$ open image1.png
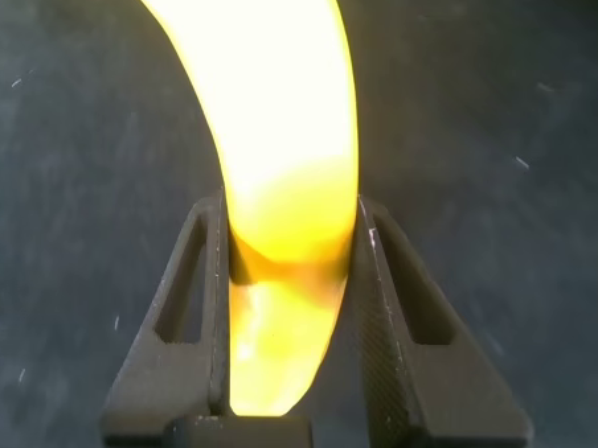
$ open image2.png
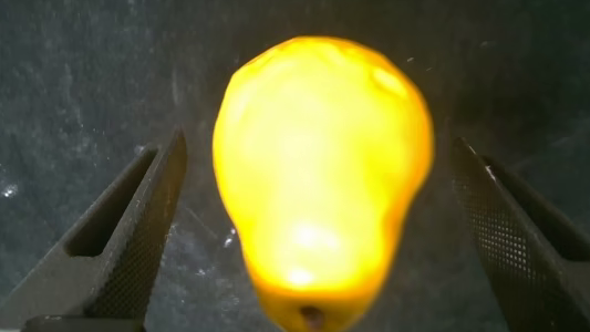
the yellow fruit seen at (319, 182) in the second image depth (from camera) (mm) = 84
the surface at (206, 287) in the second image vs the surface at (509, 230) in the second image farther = surface at (206, 287) in the second image
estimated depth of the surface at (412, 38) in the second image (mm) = 123
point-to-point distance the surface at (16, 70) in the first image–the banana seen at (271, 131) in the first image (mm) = 100
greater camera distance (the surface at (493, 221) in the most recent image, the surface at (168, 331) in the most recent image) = surface at (168, 331) in the most recent image
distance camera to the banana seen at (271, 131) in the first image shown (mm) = 95
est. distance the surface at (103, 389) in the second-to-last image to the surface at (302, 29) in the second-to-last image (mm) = 190
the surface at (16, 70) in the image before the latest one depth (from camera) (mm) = 133
